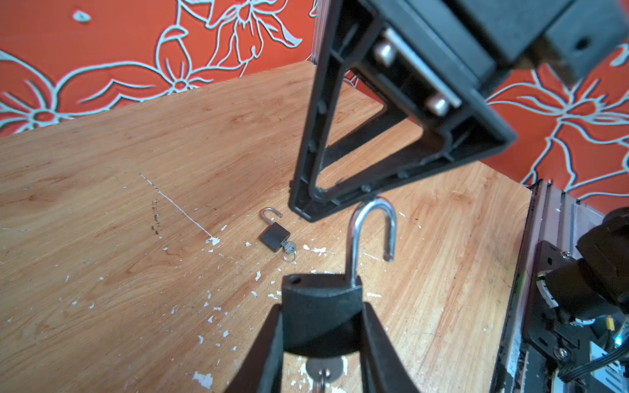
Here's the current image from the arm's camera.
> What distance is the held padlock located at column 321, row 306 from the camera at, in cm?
About 8.3 centimetres.
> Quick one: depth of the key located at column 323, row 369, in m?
Approximately 0.090 metres.
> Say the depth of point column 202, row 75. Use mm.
Point column 202, row 75 sits about 549 millimetres away.
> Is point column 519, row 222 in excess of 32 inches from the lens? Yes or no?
no
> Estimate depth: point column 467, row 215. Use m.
Looks like 0.410 metres.
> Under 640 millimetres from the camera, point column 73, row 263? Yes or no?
yes
